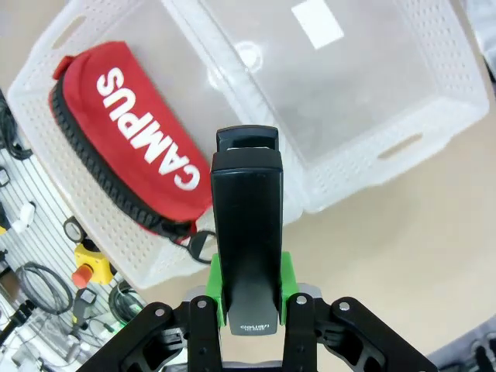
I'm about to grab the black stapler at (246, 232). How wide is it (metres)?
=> about 0.025m
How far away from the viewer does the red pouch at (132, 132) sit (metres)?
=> about 0.247m
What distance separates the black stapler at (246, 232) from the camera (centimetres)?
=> about 10.6cm
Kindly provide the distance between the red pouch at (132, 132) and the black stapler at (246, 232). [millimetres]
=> about 193mm
